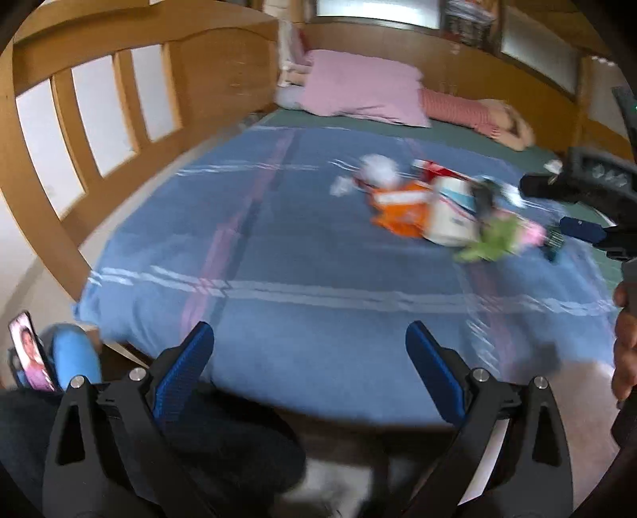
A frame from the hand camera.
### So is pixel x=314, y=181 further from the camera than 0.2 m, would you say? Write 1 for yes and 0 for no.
1

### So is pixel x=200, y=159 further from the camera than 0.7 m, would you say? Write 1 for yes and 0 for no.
0

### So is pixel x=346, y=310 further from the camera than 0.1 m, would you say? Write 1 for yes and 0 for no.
1

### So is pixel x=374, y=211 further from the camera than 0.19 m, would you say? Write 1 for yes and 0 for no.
1

